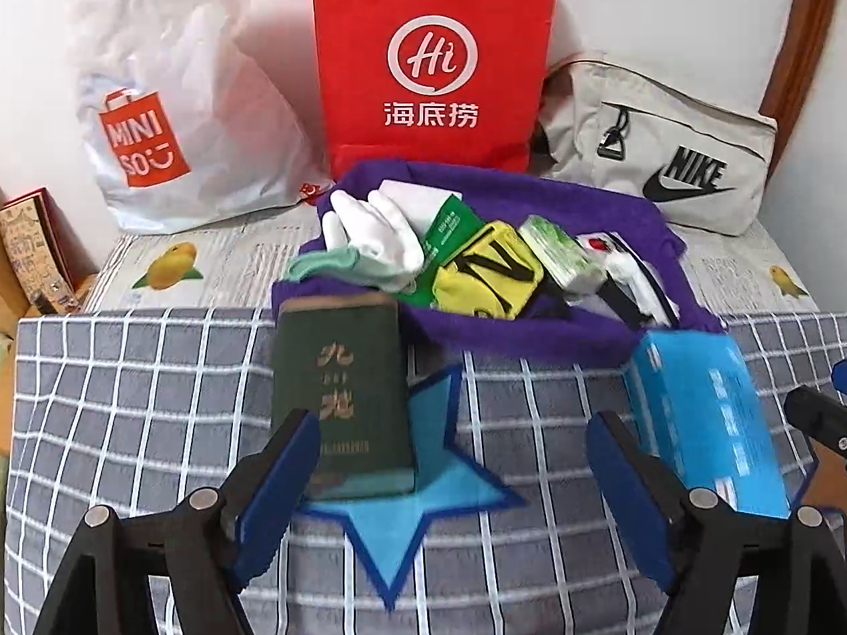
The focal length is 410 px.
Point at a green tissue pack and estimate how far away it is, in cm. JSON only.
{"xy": [557, 251], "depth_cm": 33.4}
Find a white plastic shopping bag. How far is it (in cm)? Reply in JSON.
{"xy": [173, 77], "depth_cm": 23.7}
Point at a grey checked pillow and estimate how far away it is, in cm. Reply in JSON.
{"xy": [127, 397], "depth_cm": 24.7}
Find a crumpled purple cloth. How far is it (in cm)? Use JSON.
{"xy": [527, 337], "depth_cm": 29.4}
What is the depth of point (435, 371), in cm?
30.0
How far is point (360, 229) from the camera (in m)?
0.32
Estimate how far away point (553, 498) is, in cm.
24.5
